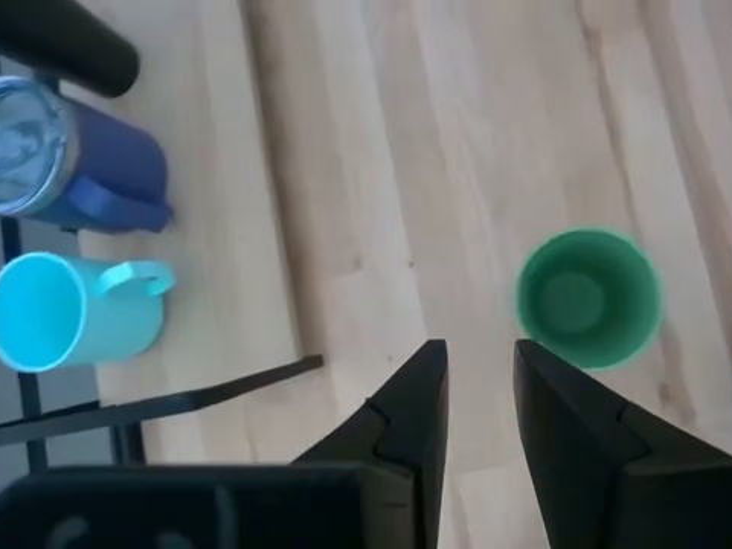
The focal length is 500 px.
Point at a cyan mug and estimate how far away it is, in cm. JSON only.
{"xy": [99, 302], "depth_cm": 35.1}
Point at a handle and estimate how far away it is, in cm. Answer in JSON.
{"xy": [147, 275], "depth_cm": 36.7}
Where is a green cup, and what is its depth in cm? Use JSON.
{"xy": [590, 299], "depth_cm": 40.5}
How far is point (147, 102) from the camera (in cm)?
44.6
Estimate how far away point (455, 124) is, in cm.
43.9
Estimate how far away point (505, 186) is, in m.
0.427
